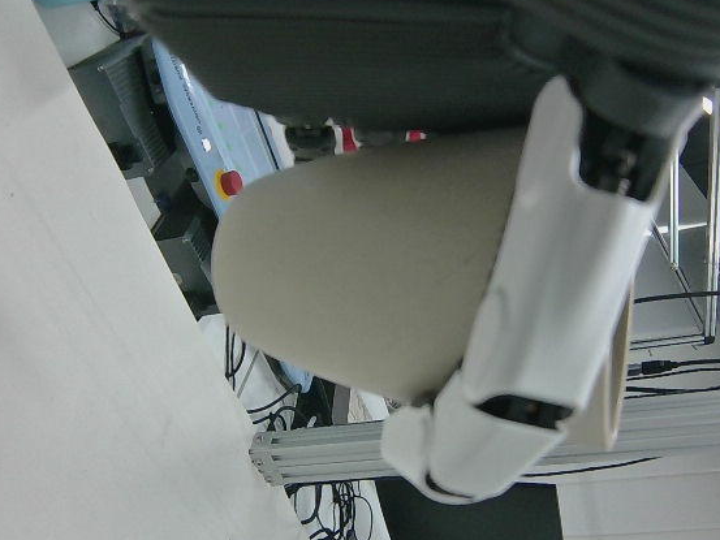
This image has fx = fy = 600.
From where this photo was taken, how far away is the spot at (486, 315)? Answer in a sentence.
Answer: Its depth is about 3.4 in.
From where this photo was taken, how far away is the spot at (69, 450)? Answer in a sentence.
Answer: Its depth is about 17.8 in.
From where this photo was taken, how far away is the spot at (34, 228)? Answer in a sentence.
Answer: Its depth is about 17.9 in.
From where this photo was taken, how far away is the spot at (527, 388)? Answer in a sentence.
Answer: Its depth is about 3.3 in.
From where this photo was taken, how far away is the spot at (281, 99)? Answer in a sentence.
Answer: Its depth is about 3.8 in.
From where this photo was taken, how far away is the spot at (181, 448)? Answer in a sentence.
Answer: Its depth is about 23.0 in.
